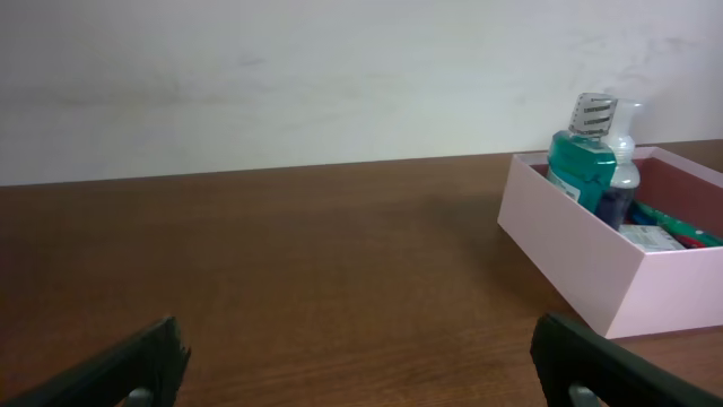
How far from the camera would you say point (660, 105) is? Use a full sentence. Looking through the camera, point (660, 105) is about 70.3 centimetres away.
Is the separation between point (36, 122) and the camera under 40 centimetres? no
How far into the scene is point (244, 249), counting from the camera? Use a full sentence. Point (244, 249) is at a depth of 41.9 centimetres.
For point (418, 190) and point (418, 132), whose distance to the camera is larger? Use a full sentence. Given point (418, 190) and point (418, 132), the farther one from the lens is point (418, 132).
